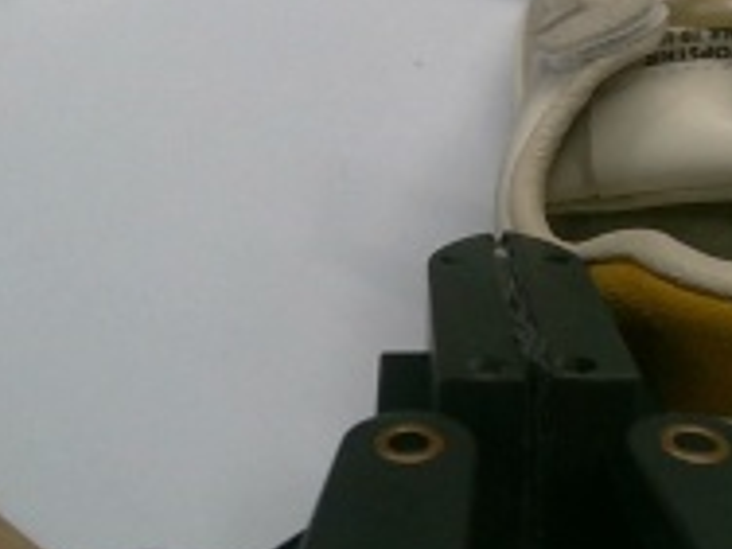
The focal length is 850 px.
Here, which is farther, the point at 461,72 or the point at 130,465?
the point at 461,72

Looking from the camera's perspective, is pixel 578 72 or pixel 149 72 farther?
pixel 149 72

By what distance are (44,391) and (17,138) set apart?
0.281 feet

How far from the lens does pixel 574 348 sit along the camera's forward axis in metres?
0.08

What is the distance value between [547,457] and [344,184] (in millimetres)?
135

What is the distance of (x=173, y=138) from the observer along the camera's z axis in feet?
0.74

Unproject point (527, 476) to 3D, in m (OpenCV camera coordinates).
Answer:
(0.015, 0.019, 0.078)

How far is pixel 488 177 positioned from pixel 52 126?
0.12 metres

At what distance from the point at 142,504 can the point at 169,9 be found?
158 millimetres

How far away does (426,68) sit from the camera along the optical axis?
22.3 centimetres

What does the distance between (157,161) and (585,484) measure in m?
0.17

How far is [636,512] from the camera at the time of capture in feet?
0.22

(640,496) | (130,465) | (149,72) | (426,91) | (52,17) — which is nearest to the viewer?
(640,496)

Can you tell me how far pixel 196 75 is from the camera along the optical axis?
0.784 ft

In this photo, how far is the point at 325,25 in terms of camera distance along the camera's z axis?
241 mm

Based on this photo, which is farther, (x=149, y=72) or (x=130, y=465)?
(x=149, y=72)

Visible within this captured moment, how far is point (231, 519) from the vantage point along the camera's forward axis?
0.524ft

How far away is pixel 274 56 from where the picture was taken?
238 mm

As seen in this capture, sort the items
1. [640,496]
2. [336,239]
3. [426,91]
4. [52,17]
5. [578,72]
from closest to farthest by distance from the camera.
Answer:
[640,496] → [578,72] → [336,239] → [426,91] → [52,17]

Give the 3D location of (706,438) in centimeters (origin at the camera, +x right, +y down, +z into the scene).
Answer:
(2.9, 1.4, 7.0)

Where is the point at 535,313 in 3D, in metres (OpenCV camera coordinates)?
(0.017, 0.004, 0.085)

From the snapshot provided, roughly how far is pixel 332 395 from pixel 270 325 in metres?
0.02

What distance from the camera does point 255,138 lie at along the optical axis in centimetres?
21.9
